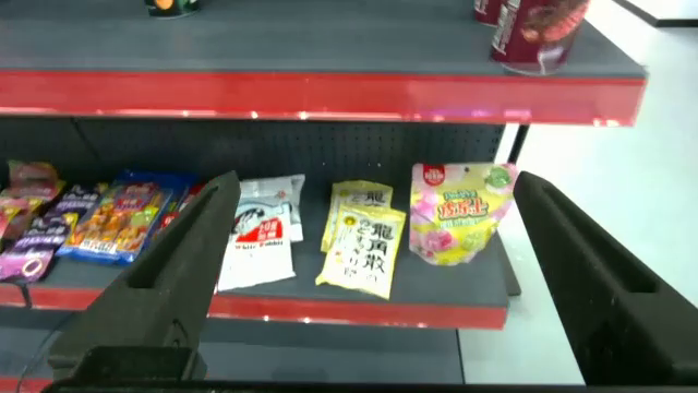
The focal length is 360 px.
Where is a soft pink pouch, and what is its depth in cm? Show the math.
Position in the image: (458, 213)
Endpoints: (410, 211), (504, 216)
Size in the image = sqrt((504 - 410)^2 + (216 - 211)^2) = 94 px
Real size: about 16.3 cm
Distance = focal length * real size / size in the image = 360 * 16.3 / 94 = 62.4 cm
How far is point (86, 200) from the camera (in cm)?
79.2
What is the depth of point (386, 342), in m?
0.98
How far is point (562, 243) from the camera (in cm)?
9.9
